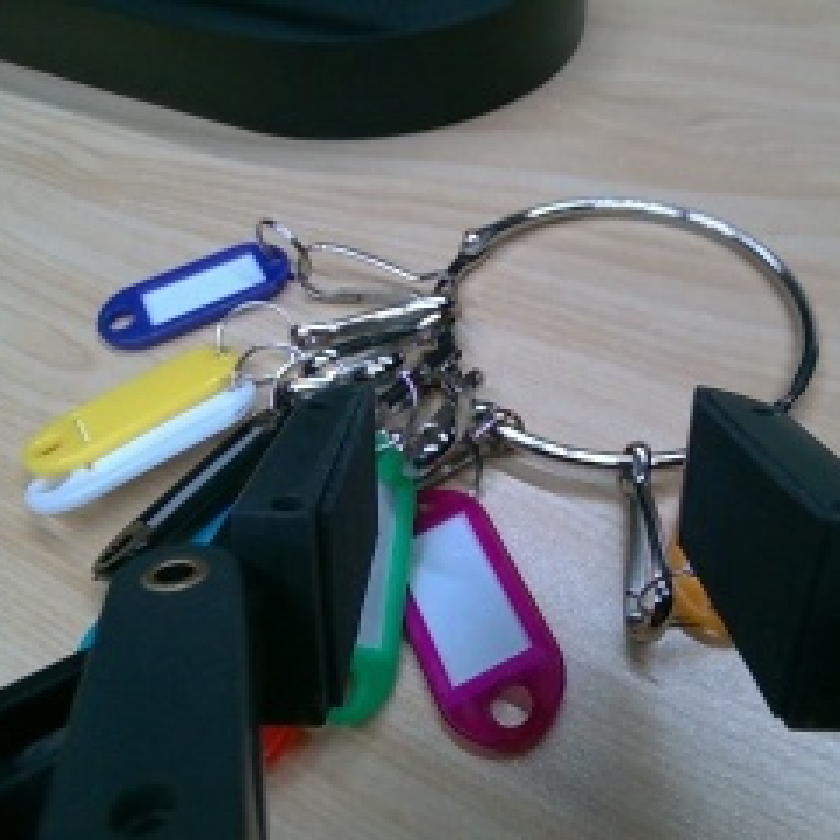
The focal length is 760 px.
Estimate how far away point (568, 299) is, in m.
0.182
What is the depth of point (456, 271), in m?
0.185
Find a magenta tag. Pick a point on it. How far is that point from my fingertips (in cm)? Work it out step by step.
Where the fingertips would meet: at (527, 464), depth ≈ 11.2 cm
Magenta tag: at (481, 638), depth ≈ 12.7 cm
Forward = object depth − fingertip depth = 12.7 − 11.2 = 1.5 cm
Right of the fingertips ≈ -0.7 cm
Down from the fingertips ≈ 3.0 cm
Distance = √(forward² + right² + down²) = √(1.5² + (-0.7)² + 3.0²) = 3.4 cm
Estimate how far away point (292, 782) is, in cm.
11.8
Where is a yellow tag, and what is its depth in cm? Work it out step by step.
Pixel: (152, 397)
Edges: (30, 465), (233, 354)
Apparent span = √((233 − 30)² + (465 − 354)²) = 231 px
Actual span ≈ 4.5 cm
Distance = focal length × actual span / apparent span = 760 × 4.5 / 231 = 14.8 cm
